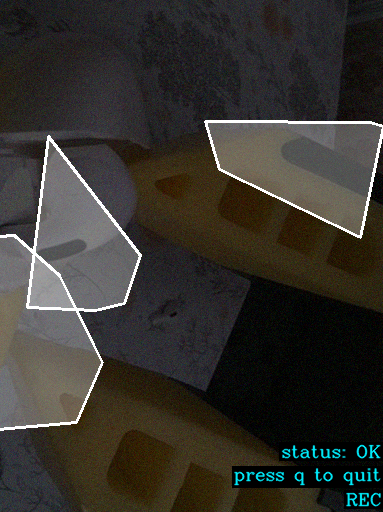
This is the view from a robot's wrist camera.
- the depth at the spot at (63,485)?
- The distance between the lens and the spot at (63,485) is 0.094 m.
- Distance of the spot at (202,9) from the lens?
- The depth of the spot at (202,9) is 0.463 m.
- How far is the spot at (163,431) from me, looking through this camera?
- The spot at (163,431) sits 0.092 m from the camera.
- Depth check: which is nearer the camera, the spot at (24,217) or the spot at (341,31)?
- Of the spot at (24,217) and the spot at (341,31), the one in front from the camera's view is the spot at (24,217).
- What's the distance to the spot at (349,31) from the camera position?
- The distance from the camera to the spot at (349,31) comes out to 0.805 m.
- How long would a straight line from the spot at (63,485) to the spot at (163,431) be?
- Between the spot at (63,485) and the spot at (163,431), the distance is 0.021 m.
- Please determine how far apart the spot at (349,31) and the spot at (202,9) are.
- Straight-line distance, the spot at (349,31) to the spot at (202,9): 0.441 m.
